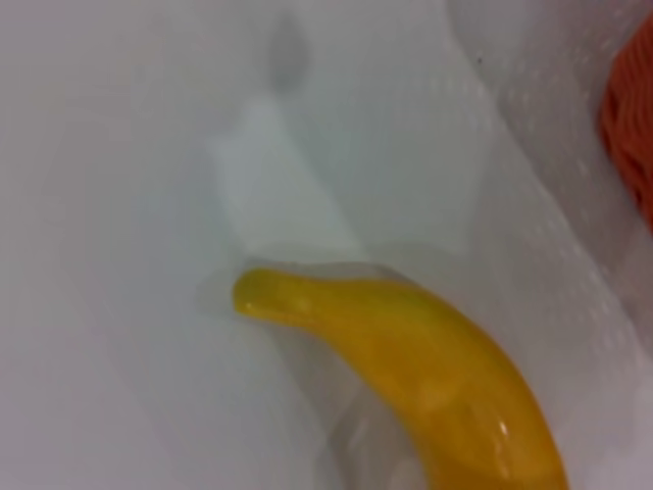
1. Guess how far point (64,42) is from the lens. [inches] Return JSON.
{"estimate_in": 6.9}
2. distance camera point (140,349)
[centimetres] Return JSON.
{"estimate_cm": 17.6}
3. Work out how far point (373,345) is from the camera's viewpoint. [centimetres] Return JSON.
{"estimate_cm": 16.4}
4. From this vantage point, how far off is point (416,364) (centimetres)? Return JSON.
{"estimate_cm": 16.2}
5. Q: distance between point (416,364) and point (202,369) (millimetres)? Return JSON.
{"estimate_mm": 61}
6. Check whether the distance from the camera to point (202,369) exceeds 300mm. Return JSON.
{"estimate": false}
